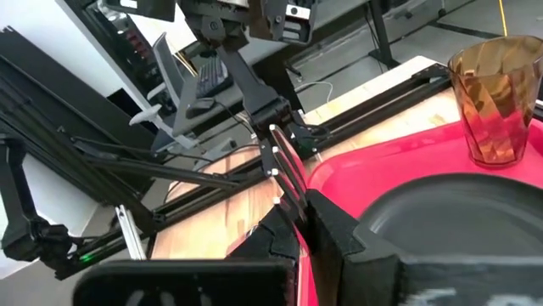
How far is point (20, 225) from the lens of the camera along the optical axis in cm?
58.6

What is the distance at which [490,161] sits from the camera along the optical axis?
0.383 metres

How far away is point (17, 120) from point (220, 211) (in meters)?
0.388

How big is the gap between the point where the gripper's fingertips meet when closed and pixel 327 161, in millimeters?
430

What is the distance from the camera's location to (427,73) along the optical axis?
23.62 inches

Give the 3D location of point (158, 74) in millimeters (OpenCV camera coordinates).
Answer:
(-1393, -914, 3223)

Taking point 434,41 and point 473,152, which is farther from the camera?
point 434,41

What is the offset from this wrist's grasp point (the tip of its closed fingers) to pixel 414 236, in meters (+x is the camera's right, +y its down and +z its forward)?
(0.165, 0.089, 0.240)

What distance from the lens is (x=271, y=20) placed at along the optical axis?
24.9cm

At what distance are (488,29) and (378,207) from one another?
2.775 m

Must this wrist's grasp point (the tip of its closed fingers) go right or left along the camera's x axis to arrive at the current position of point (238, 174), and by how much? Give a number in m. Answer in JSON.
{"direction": "left", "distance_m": 0.097}

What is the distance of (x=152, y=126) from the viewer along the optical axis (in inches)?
125.18

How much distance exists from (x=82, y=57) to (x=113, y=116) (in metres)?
0.682

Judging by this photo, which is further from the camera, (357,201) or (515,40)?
(357,201)

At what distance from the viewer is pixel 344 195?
472mm

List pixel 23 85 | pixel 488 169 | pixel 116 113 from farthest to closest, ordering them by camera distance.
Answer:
pixel 116 113, pixel 23 85, pixel 488 169

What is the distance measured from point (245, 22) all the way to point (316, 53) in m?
3.482

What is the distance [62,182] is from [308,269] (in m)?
3.126

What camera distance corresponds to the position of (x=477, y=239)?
318mm

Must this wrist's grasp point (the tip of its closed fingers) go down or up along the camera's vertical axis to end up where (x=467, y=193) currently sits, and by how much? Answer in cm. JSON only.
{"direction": "down", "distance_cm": 3.4}

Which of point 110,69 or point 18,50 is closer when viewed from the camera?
point 18,50

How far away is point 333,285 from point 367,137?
20.85 inches

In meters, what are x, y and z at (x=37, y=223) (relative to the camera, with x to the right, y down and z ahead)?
(-0.539, 0.159, 0.615)

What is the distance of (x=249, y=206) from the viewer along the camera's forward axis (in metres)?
0.568

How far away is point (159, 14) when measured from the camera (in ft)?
0.741

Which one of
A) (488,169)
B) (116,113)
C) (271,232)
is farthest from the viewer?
(116,113)

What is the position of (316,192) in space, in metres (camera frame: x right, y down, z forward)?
(0.015, 0.015, 0.104)
